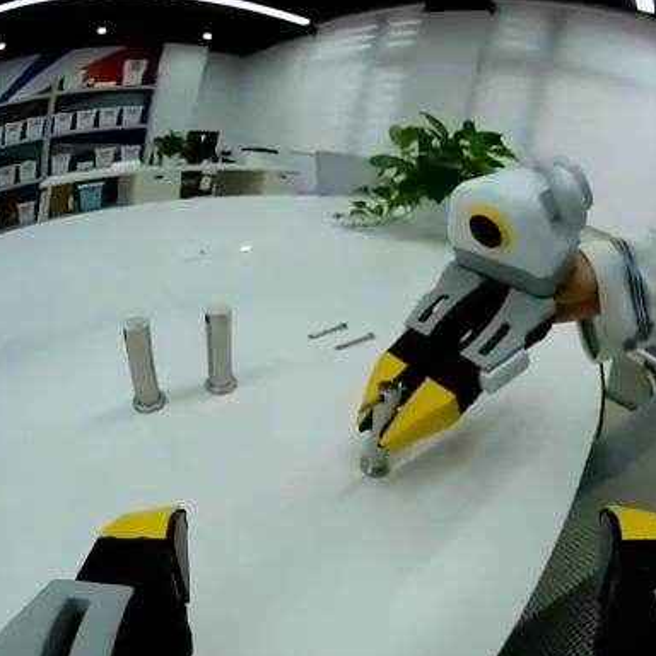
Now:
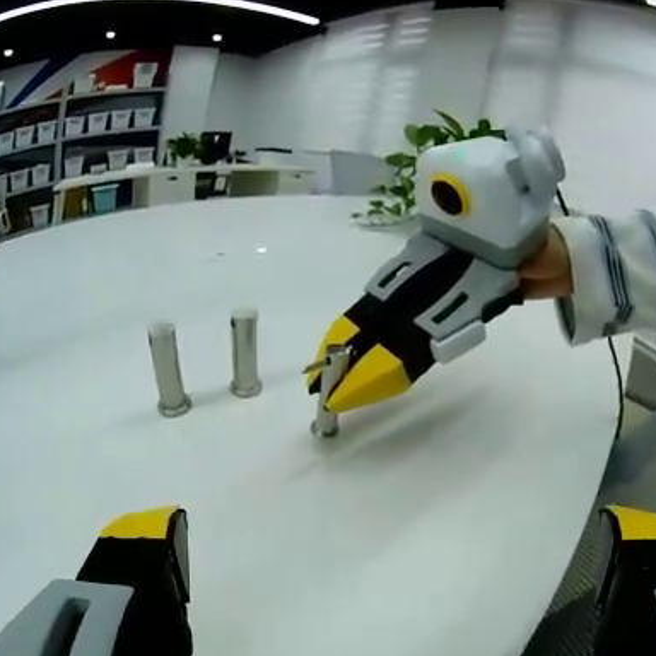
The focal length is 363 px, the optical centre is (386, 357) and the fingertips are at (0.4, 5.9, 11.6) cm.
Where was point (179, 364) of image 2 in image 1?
[153, 360]
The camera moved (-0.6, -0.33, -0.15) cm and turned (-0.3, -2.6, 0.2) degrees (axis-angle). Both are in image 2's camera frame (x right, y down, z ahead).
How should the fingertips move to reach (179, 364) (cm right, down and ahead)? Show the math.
Match in image 1: (153, 360)
Lens distortion: too large to triangulate
Estimated depth: about 22.3 cm
Right of the camera: about -14.4 cm
Down from the camera: about 0.5 cm
From the fingertips = (right, down, depth) - fingertips = (-14.4, 0.5, 22.3) - (0.4, 5.9, 11.6) = (-14.8, -5.4, 10.7) cm
If I closed now, would that point be between the fingertips? no
